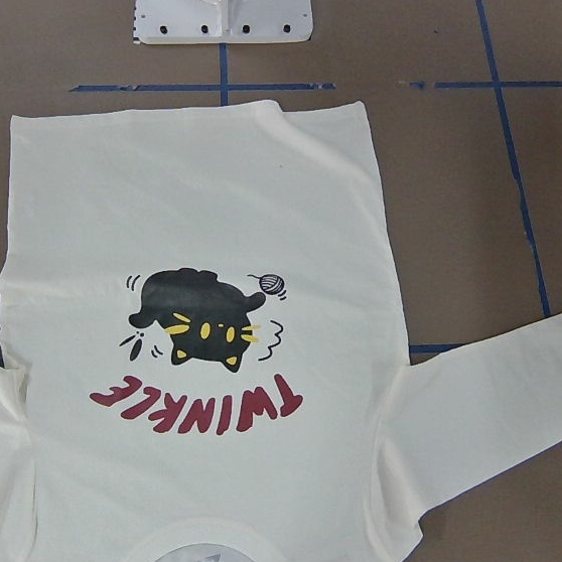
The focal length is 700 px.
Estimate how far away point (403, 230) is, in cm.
91.8
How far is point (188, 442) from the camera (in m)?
0.790
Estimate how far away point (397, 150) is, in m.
0.970
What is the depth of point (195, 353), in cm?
83.3
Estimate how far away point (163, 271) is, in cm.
85.7
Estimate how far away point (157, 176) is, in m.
0.927
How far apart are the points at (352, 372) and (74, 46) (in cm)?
61.9
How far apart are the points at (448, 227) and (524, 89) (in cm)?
26.8
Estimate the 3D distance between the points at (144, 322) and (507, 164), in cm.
53.8
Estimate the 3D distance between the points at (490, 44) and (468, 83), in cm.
9.0
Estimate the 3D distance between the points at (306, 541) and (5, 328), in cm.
42.9
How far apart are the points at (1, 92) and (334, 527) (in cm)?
72.6
